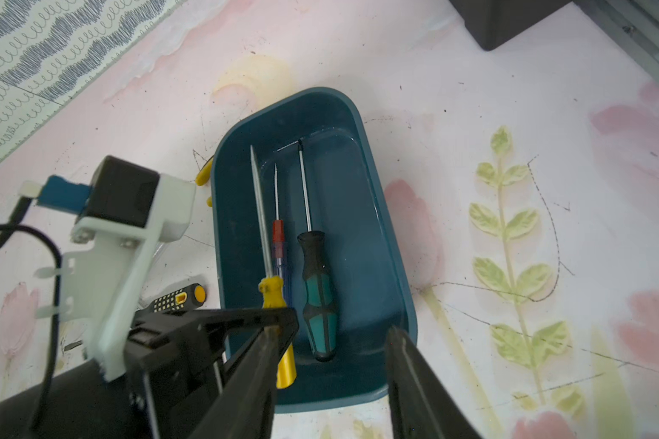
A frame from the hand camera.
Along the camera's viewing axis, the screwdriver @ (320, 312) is 0.26 m out.
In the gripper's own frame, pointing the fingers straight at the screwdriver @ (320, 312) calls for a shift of 0.01 m left and 0.12 m down.
